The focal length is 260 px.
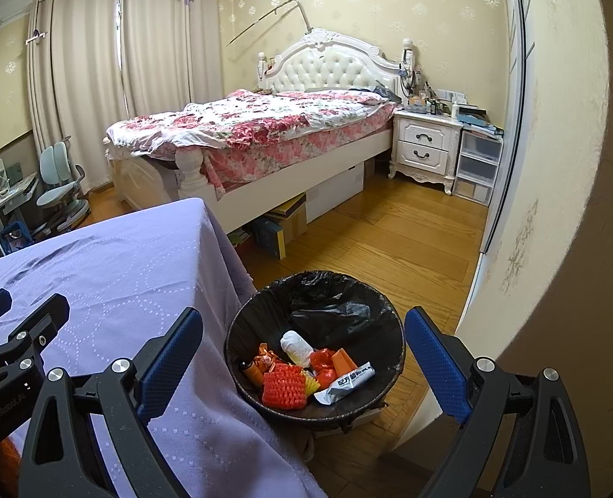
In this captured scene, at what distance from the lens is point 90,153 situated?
6.561ft

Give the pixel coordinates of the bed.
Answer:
[260,133]

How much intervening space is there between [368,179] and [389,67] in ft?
3.474

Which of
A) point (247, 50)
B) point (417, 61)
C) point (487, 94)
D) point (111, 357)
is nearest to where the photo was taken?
point (111, 357)

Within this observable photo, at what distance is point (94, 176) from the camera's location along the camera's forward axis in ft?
7.042

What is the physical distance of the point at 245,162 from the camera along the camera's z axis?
0.940 metres

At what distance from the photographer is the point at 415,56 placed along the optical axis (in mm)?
1670

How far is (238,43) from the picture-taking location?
2.684 meters

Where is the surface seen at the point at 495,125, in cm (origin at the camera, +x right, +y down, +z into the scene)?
(151.3, -96.2, 153.9)

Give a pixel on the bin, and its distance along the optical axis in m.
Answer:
[316, 339], 0.457 m

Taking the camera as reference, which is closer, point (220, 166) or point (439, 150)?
point (220, 166)

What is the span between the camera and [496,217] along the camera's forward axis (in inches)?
41.64

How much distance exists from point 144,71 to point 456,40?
10.273ft

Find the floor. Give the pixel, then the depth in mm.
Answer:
[390,245], 1320 mm

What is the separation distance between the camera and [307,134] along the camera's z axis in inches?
45.12

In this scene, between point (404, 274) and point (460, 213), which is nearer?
point (404, 274)

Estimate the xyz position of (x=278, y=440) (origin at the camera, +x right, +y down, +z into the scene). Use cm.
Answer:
(-3.7, 26.2, 29.1)

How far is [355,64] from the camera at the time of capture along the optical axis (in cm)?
197.0

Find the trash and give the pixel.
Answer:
[303,370]

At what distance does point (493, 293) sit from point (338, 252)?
3.054 ft

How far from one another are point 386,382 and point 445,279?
3.113 feet
